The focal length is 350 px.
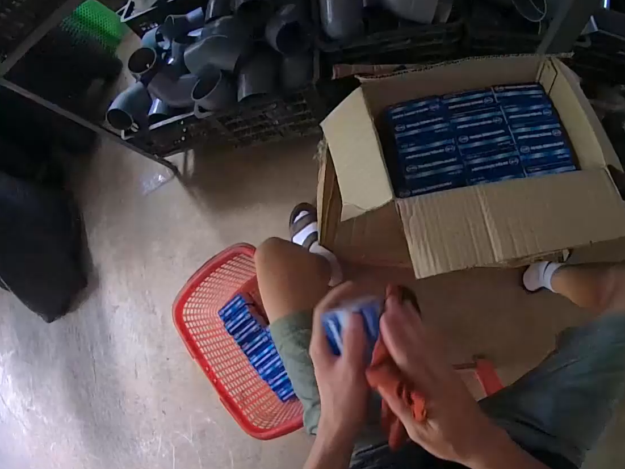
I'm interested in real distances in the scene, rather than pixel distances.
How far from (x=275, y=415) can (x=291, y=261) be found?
0.55 m

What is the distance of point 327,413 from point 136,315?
3.629 feet

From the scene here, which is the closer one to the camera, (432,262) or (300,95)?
(432,262)

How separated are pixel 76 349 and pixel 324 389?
1.53 m

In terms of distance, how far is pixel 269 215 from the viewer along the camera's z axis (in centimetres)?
112.1

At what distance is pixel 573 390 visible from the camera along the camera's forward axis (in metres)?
0.36

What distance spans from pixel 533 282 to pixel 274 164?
0.87 m

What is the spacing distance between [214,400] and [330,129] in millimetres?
921

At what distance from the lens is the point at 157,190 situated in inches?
48.70

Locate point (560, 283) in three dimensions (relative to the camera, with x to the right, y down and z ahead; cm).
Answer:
(56.1, 10.0, 64.1)

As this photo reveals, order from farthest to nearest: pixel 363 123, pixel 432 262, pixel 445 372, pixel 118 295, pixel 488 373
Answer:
pixel 118 295 > pixel 488 373 > pixel 363 123 > pixel 432 262 > pixel 445 372

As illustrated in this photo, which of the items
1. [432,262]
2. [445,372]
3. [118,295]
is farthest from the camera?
[118,295]

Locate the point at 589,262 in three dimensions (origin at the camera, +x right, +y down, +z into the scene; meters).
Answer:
(0.584, 0.044, 0.568)

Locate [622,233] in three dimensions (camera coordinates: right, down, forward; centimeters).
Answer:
(41.3, -1.7, 33.2)

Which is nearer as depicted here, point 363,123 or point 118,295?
point 363,123

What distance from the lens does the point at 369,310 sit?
31.4 centimetres

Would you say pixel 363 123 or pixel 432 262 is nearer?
pixel 432 262

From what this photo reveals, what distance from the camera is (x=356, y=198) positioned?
21.00 inches

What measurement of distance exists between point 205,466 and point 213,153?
111.1cm

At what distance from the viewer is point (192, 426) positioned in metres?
1.03

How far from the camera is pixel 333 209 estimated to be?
68.3 centimetres

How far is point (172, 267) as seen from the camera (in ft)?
3.77

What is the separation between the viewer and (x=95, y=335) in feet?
4.08
